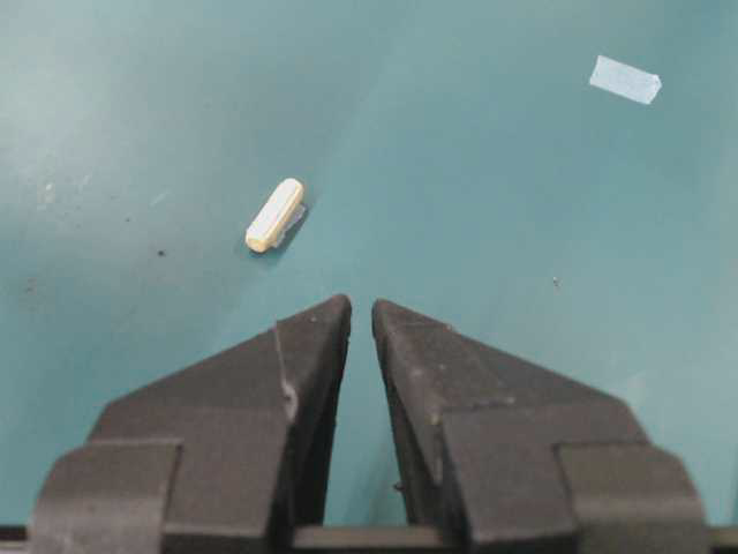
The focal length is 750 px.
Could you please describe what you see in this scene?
Two dark gripper fingers reach in from the bottom of the view over a smooth teal surface. A small, pale, elongated object with rounded ends lies beyond the fingertips to the left, and a small light strip that looks like tape is near the upper right. A few dark specks and faint marks are scattered on the surface.
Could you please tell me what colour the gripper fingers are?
The gripper fingers are dark brownish-grey.
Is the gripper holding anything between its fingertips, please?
No, it isn't.
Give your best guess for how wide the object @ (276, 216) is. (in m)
About 0.011 metres.
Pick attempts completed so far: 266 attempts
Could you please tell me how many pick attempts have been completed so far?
So far, 266 pick attempts have been completed.
